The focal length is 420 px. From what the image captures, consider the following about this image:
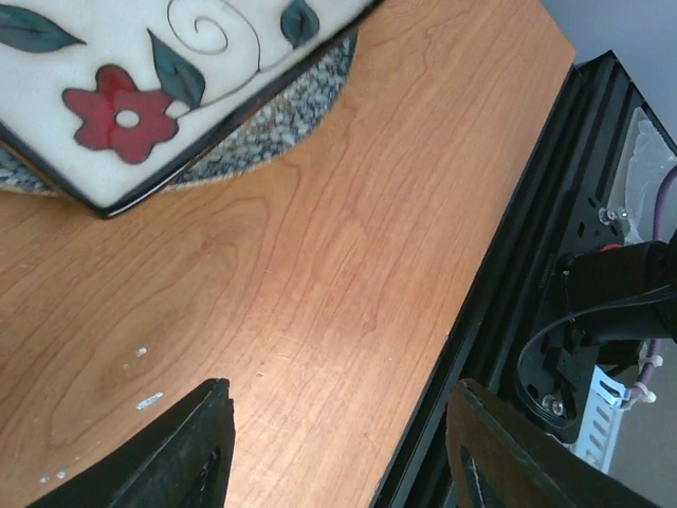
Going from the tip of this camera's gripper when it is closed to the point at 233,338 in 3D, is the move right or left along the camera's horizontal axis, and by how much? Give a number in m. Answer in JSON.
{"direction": "left", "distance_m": 0.047}

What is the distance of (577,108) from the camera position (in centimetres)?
40.2

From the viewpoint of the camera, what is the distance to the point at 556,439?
0.883ft

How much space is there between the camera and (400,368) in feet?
0.747

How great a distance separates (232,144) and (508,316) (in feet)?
0.676

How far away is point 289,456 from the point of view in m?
0.187

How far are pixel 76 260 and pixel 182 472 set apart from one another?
0.127 m

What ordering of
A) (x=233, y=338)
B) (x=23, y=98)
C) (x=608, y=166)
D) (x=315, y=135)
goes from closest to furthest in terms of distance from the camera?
(x=23, y=98) < (x=233, y=338) < (x=315, y=135) < (x=608, y=166)

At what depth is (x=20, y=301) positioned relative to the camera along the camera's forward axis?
15.1 centimetres

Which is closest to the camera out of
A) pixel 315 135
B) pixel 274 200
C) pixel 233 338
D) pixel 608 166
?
pixel 233 338

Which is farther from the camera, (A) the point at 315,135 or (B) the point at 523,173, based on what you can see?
(B) the point at 523,173

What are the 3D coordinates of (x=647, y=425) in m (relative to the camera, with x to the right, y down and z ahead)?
(0.254, 0.139, 0.333)

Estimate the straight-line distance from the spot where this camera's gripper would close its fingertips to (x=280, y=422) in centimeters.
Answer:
10.6

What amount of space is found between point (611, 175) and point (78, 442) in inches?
17.96

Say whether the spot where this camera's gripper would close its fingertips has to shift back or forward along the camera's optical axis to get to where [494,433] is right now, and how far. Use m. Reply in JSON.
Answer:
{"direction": "back", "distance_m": 0.027}

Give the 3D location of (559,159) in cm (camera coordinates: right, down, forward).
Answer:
(19.6, -8.4, 35.9)

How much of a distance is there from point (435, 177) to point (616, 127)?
0.914ft

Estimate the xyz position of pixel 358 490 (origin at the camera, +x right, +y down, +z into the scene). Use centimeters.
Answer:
(1.1, 11.4, 20.0)

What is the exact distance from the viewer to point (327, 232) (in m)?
0.224

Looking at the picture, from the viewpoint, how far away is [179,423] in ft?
0.229

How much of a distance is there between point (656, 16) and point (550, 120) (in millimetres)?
179

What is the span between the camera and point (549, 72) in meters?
0.381

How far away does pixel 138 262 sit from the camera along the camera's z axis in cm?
17.4

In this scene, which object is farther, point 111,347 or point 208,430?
point 111,347

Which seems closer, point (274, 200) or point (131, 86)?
point (131, 86)

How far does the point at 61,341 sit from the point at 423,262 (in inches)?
7.38

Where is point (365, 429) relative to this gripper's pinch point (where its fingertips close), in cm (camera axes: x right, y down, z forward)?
(1.4, 5.3, 11.4)
